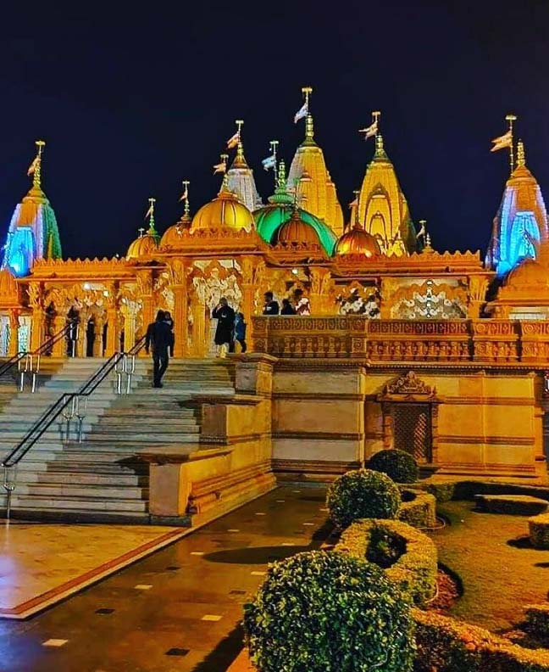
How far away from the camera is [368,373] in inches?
667

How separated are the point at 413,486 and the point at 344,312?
14205mm

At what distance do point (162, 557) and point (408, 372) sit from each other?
9.75 meters

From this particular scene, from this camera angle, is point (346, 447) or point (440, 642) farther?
point (346, 447)

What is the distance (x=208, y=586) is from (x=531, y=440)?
1156 cm

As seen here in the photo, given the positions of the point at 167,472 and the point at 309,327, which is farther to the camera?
the point at 309,327

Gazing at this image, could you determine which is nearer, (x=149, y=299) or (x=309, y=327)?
(x=309, y=327)

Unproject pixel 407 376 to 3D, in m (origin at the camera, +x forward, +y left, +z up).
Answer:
(16.72, -3.03, -0.92)

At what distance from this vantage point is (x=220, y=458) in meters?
12.3

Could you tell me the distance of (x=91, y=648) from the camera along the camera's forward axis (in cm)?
524

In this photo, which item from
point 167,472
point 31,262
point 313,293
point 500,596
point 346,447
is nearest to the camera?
point 500,596

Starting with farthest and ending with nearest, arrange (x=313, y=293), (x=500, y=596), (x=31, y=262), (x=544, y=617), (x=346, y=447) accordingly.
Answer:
1. (x=31, y=262)
2. (x=313, y=293)
3. (x=346, y=447)
4. (x=500, y=596)
5. (x=544, y=617)

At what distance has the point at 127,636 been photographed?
5488 mm

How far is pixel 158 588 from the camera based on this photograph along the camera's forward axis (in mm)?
6875

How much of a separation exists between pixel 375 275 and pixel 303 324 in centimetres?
853

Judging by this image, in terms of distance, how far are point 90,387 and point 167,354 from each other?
1.93 meters

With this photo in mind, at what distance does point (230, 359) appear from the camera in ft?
51.6

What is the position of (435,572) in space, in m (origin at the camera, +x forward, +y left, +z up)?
(6.40, -1.41, -2.06)

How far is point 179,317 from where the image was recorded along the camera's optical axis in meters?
21.7

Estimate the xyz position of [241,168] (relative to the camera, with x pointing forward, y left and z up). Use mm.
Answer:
(35344, 1576, 8085)

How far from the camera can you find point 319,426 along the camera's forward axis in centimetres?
1628

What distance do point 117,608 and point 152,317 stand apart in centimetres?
1873

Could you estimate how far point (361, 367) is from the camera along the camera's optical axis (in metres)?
16.3
